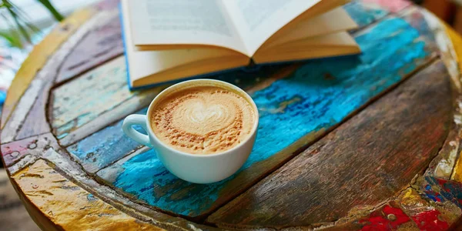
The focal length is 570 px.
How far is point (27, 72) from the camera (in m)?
0.606
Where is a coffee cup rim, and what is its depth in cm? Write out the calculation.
Position in the image: (199, 85)
Endpoints: (146, 117), (258, 113)
Apparent span = √((258 − 146)² + (117 − 113)²) = 112 px
Real span ≈ 10.1 cm
Depth = focal length × real span ÷ apparent span = 570 × 10.1 ÷ 112 = 51.4 cm
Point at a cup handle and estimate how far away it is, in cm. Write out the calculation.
Position in the image: (135, 132)
Endpoints: (128, 116), (150, 147)
Apparent span = √((150 − 128)² + (147 − 116)²) = 38 px
Real span ≈ 3.2 cm
Depth = focal length × real span ÷ apparent span = 570 × 3.2 ÷ 38 = 48.0 cm
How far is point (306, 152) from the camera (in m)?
0.530
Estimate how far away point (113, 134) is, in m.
0.546
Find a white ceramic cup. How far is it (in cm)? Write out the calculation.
Position in the image: (194, 161)
Endpoints: (123, 124), (248, 156)
Apparent span = √((248 − 123)² + (156 − 124)²) = 129 px
Real span ≈ 10.5 cm
Depth = focal length × real span ÷ apparent span = 570 × 10.5 ÷ 129 = 46.4 cm
